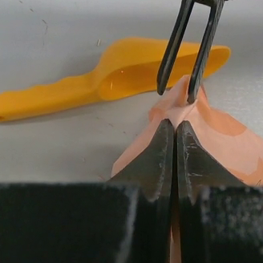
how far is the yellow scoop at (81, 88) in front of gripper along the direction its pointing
The along-axis distance from the fingertips to the yellow scoop at (81, 88) works out to 93 mm.

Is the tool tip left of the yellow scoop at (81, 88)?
No.

